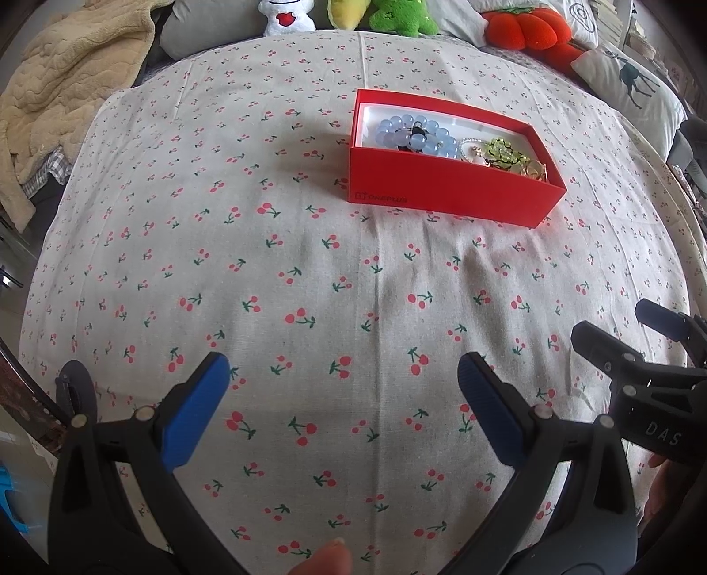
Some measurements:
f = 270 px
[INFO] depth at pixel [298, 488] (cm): 11
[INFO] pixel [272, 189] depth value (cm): 21
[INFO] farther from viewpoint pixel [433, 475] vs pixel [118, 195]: pixel [118, 195]
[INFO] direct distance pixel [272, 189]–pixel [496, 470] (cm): 25
